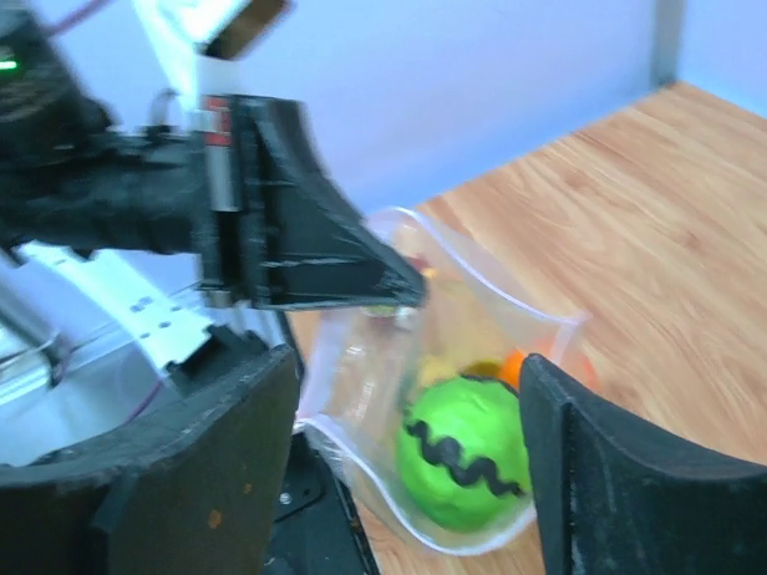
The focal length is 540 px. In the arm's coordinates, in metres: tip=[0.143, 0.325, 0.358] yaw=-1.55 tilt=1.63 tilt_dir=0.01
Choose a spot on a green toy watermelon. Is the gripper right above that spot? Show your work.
Green toy watermelon: at (461, 442)
Going straight down, the gripper lands at: (483, 527)
Error right in the picture ≈ -0.004 m
Error up in the picture ≈ 0.032 m
Picture right, in the arm's axes = (cos(yaw), sin(yaw)) = (cos(-1.55), sin(-1.55)) = (0.021, -1.000)
Picture up, in the arm's axes = (-sin(yaw), cos(yaw)) = (1.000, 0.021)
Move = error right · picture right + error up · picture up = -0.004 · (0.021, -1.000) + 0.032 · (1.000, 0.021) = (0.032, 0.005) m
New position = tip + move = (0.143, 0.325) + (0.032, 0.005) = (0.175, 0.330) m
Length of the move = √(0.032² + 0.005²) = 0.032 m
Lined up (within 0.02 m)? 0.032 ≥ 0.02, so no
